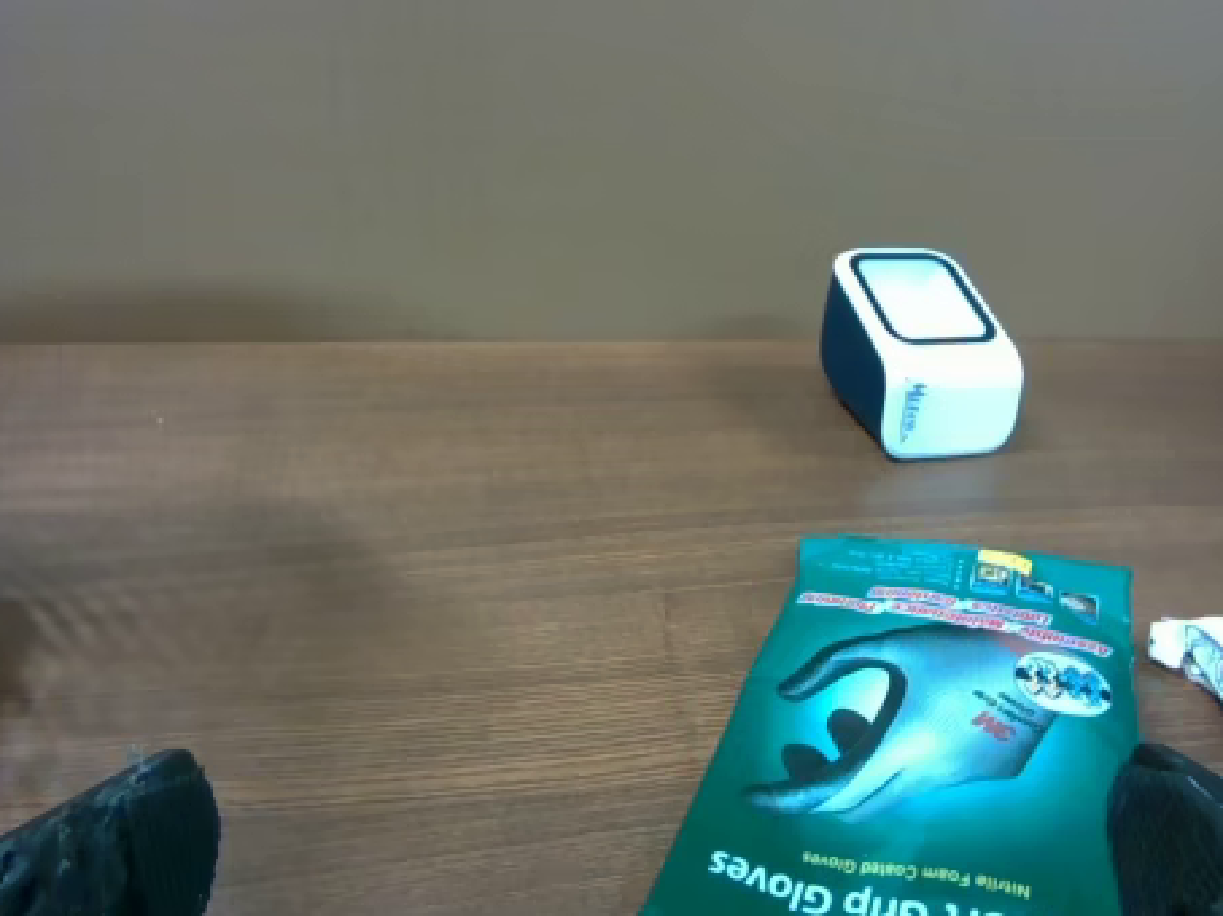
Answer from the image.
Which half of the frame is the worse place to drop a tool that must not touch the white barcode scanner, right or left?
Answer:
Right
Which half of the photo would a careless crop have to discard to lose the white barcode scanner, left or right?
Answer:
Right
